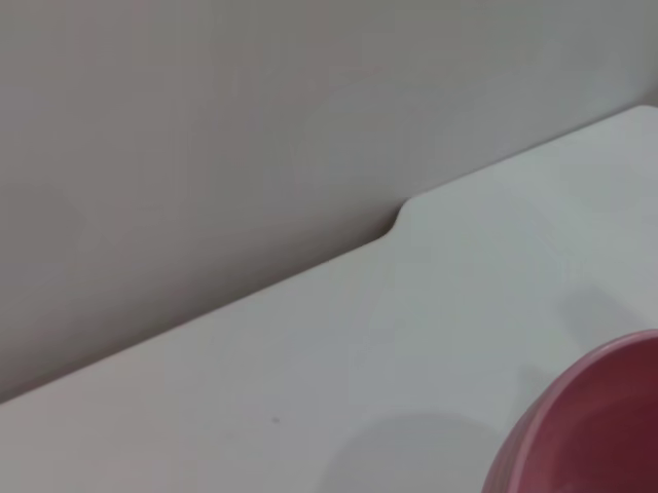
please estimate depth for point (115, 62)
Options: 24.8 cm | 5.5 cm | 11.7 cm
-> 24.8 cm
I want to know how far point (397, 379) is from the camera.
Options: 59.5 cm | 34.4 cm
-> 34.4 cm
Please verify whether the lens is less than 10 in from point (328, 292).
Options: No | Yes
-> No
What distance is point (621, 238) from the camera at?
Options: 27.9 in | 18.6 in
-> 18.6 in
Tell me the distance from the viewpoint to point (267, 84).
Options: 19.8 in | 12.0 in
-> 12.0 in
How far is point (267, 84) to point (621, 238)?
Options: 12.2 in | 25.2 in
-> 12.2 in
